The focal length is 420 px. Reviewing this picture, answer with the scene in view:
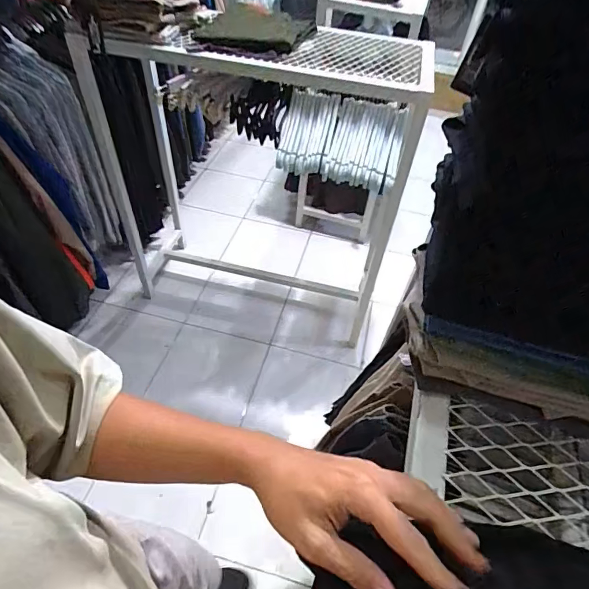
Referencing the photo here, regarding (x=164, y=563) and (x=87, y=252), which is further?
(x=87, y=252)

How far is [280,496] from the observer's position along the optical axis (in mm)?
305

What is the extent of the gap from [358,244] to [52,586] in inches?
84.77

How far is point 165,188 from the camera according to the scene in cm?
195.7

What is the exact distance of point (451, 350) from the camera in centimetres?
43.7

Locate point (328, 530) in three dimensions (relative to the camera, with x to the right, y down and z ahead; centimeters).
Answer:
(2.4, 16.6, 29.1)

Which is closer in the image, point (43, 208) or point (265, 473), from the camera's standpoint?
point (265, 473)

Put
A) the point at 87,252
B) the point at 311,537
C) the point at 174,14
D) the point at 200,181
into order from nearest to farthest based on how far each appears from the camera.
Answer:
the point at 311,537 < the point at 174,14 < the point at 87,252 < the point at 200,181

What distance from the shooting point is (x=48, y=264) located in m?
1.442

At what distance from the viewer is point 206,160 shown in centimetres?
261.9

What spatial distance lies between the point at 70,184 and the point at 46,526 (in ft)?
4.707

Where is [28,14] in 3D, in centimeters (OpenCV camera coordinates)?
(-83.0, -87.1, 129.2)

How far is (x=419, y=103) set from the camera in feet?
3.678

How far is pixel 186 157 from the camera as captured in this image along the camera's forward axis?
2109mm

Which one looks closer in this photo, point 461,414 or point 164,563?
point 461,414

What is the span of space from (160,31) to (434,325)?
3.435ft

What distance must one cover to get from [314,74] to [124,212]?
1.069 m

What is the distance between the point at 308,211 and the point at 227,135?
73.3 centimetres

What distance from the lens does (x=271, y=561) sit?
129.0 cm

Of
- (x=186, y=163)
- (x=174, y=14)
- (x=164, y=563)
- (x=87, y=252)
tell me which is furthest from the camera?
(x=186, y=163)

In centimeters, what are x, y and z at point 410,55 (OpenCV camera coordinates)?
(34.5, -70.8, 123.2)

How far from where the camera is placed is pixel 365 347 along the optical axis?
182.1cm

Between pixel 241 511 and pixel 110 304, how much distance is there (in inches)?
41.53
